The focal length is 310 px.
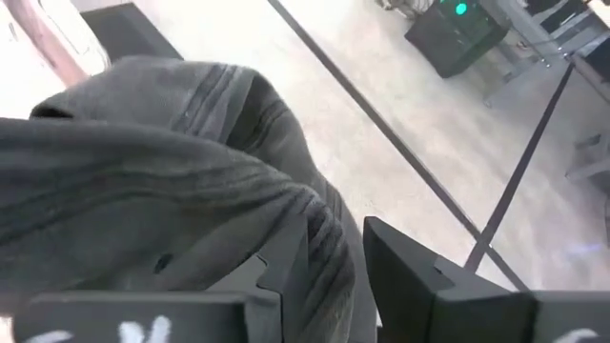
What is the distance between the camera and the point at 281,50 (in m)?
1.729

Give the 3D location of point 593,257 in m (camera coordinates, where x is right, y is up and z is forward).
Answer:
(2.018, -0.591, 2.154)

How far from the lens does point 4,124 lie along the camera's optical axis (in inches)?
3.43

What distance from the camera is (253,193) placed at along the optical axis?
106mm

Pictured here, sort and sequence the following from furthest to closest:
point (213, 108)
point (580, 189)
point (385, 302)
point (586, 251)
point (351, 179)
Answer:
point (580, 189) → point (586, 251) → point (351, 179) → point (213, 108) → point (385, 302)

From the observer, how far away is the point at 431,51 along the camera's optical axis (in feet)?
7.678

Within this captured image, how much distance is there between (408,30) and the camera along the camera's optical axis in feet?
7.821

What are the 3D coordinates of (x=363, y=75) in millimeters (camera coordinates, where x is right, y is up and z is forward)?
(363, 619, 1952)

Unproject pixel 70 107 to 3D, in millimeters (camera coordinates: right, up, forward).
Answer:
(-84, 24, 109)

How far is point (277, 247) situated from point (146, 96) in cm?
9.1

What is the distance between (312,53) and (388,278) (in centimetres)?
190.2

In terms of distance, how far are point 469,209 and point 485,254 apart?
0.883 ft

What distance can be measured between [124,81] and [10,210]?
6.1cm

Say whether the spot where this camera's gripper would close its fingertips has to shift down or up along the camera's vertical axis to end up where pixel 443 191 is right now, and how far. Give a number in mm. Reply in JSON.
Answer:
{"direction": "down", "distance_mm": 83}

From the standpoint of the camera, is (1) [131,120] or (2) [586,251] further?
(2) [586,251]

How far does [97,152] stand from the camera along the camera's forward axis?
95mm

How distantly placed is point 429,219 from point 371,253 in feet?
5.563

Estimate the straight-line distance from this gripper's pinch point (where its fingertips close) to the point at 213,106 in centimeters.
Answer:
7.8

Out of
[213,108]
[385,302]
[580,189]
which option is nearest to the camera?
[385,302]

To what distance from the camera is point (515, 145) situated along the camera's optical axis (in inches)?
93.39

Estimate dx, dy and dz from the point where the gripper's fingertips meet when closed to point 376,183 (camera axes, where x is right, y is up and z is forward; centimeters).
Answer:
(35.6, -3.2, 149.4)

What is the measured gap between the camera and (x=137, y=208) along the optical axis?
0.105m

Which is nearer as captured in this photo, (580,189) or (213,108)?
(213,108)

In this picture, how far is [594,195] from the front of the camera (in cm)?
255.9

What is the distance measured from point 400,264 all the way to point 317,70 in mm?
1821

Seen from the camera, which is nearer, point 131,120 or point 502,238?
point 131,120

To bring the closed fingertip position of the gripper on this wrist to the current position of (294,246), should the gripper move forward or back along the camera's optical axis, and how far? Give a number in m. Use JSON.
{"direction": "back", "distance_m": 0.031}
